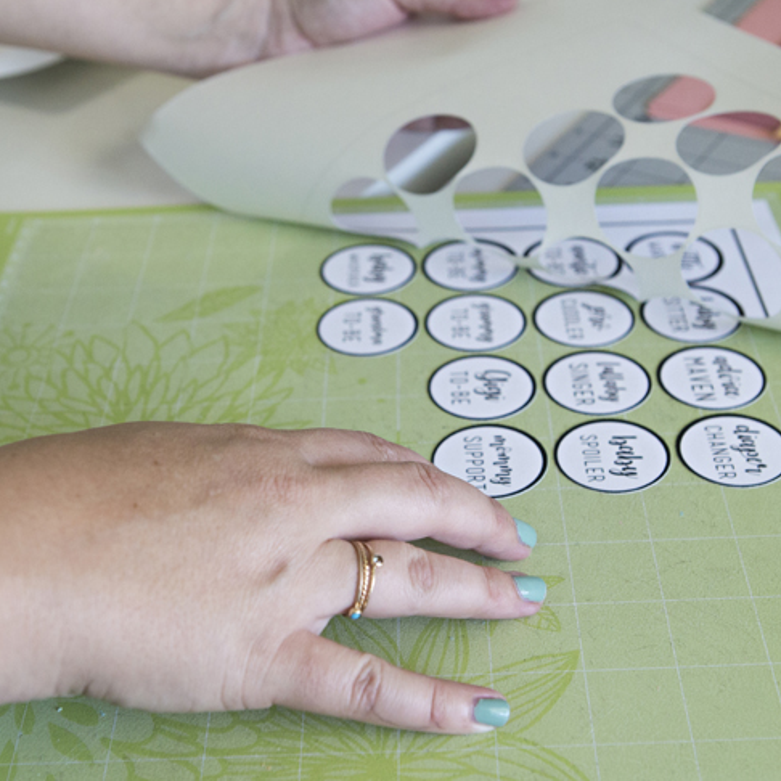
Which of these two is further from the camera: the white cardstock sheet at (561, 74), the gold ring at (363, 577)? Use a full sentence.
Comparing how far the white cardstock sheet at (561, 74) and the gold ring at (363, 577) are from the camera, the farther is the white cardstock sheet.

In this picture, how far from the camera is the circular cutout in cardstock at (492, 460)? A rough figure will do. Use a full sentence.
The circular cutout in cardstock at (492, 460) sits 34 cm from the camera.

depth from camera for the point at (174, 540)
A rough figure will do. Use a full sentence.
The estimated depth of the point at (174, 540) from the camera is 28 cm.

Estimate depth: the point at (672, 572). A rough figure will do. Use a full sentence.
The range from the camera to the point at (672, 572) is 31 cm.

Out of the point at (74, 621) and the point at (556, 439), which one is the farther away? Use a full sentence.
Comparing the point at (74, 621) with the point at (556, 439), the object at greater depth is the point at (556, 439).

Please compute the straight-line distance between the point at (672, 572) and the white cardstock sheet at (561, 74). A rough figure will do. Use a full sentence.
The point at (672, 572) and the white cardstock sheet at (561, 74) are 17 cm apart.

